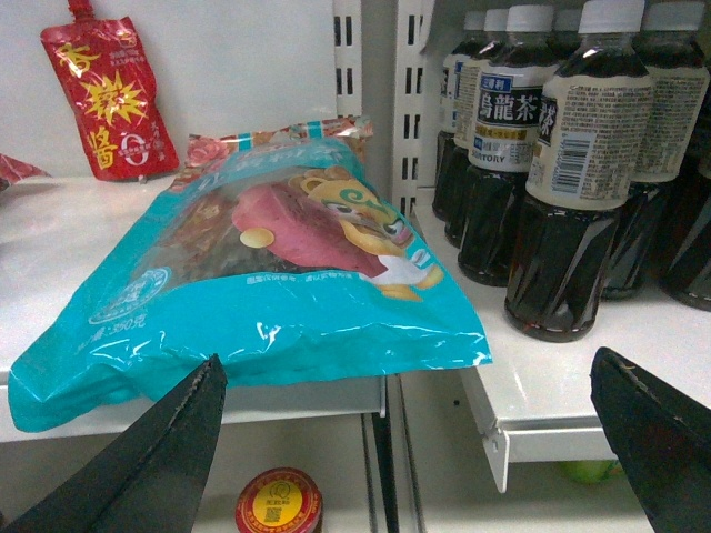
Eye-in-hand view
(1) What's the range from the camera to the bottle @ (596, 108)?
1. 0.243 metres 2. 0.426 metres
Solution: 1.
(2) Compared with the jaws, is the bottle @ (596, 108) on the left or the right?
1. left 2. right
Solution: 2.
